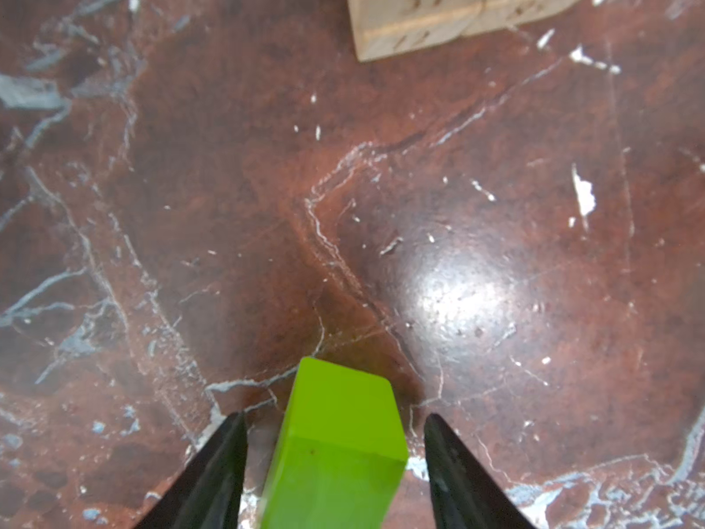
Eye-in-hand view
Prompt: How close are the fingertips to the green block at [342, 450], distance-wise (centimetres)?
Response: 2.8 centimeters away.

